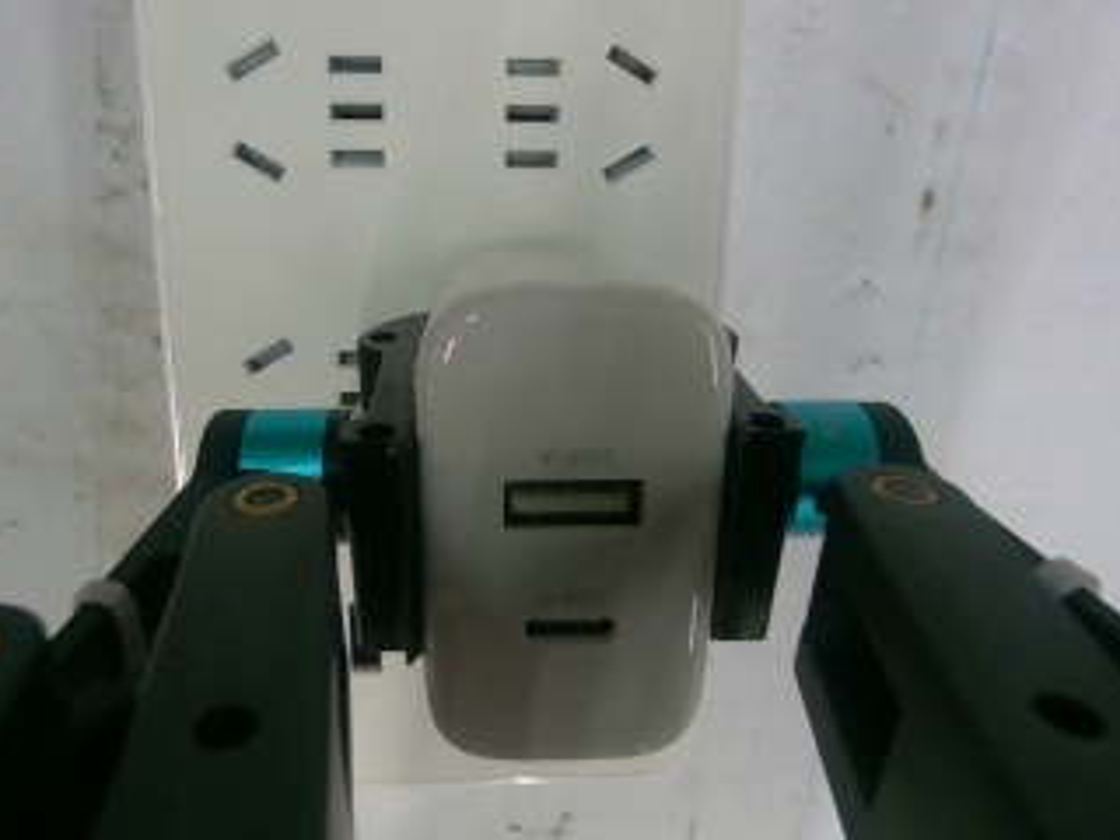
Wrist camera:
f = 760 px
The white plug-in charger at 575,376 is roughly 3 centimeters across.
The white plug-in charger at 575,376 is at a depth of 8 centimeters.
